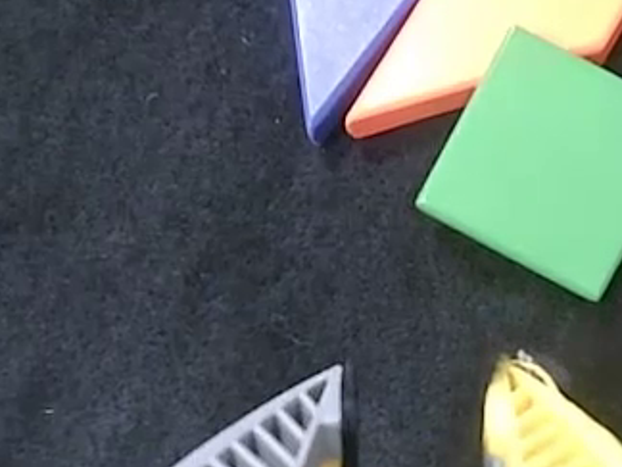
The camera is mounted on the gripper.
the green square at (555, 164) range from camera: 14.2 centimeters
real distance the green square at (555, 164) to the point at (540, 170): 0.3 centimeters
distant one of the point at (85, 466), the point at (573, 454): the point at (85, 466)
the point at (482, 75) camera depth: 15.3 centimeters
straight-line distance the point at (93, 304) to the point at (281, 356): 3.8 centimeters
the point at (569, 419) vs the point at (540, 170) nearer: the point at (569, 419)
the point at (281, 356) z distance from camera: 15.7 centimeters
